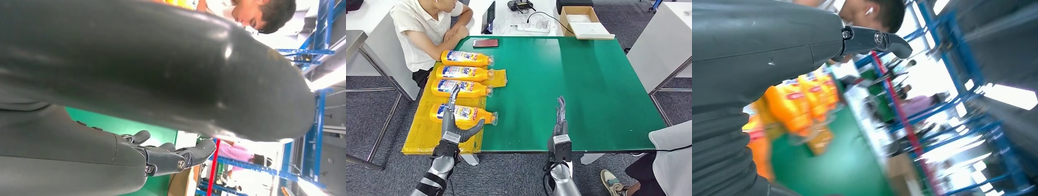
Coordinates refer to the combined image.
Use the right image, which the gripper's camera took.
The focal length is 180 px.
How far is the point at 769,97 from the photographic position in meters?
0.391
